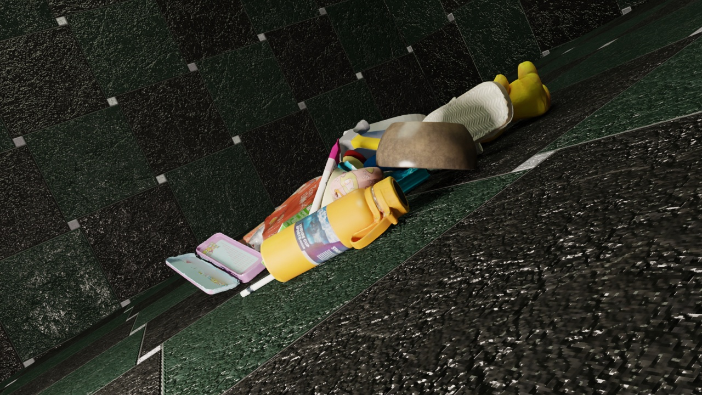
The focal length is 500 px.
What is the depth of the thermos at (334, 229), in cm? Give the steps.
Edges: (267, 268), (404, 193)
Physical size across the line of sight ≈ 23.8 cm
Size in pixels = √((404 - 267)² + (268 - 193)²) = 156 px
Distance from the camera = focal length · physical size / size in pixels = 500 · 23.8 / 156 = 76.3 cm
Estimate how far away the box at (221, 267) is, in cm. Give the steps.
Edges: (165, 260), (264, 267)
Physical size across the line of sight ≈ 21.5 cm
Size in pixels = √((264 - 165)² + (267 - 260)²) = 99 px
Distance from the camera = focal length · physical size / size in pixels = 500 · 21.5 / 99 = 108.6 cm
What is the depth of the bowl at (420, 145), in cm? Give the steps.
Edges: (378, 146), (477, 149)
Physical size across the line of sight ≈ 16.1 cm
Size in pixels = √((477 - 378)² + (149 - 146)²) = 99 px
Distance from the camera = focal length · physical size / size in pixels = 500 · 16.1 / 99 = 81.3 cm
